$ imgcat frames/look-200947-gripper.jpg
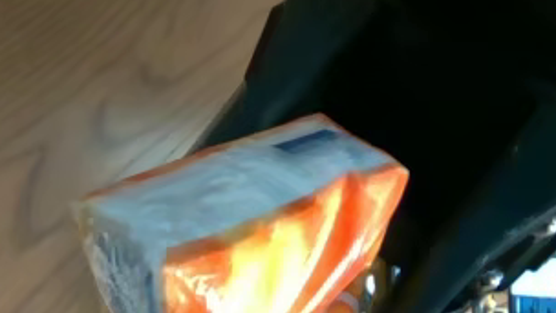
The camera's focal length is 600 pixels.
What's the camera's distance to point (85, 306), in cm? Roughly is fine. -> Roughly 39 cm.
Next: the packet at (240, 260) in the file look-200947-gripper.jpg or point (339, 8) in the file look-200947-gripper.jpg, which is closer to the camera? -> Going with the packet at (240, 260) in the file look-200947-gripper.jpg.
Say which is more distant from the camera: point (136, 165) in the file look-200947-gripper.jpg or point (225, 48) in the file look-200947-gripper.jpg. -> Point (225, 48) in the file look-200947-gripper.jpg is farther.
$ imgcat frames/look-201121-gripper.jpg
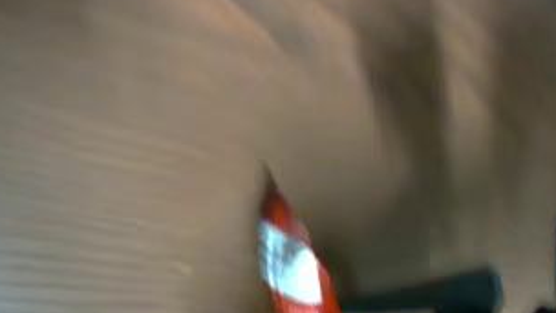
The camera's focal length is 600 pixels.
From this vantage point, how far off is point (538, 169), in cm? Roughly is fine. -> Maybe 37 cm.
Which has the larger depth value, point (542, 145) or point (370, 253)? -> That's point (542, 145).
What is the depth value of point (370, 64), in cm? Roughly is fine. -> It's 25 cm away.
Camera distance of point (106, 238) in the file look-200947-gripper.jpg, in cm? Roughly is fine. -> It's about 8 cm away.
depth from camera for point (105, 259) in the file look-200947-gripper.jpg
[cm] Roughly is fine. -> Point (105, 259) in the file look-200947-gripper.jpg sits about 8 cm away.
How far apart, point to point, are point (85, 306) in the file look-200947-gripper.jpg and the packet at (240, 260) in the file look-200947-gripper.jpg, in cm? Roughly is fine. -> Best guess: 35 cm.
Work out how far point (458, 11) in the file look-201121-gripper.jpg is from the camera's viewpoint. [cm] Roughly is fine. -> Roughly 29 cm from the viewpoint.
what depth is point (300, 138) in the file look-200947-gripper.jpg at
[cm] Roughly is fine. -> 10 cm or so.
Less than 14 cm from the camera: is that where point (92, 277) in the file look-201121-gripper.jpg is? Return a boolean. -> False
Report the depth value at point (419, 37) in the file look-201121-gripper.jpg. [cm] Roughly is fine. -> It's about 27 cm away.
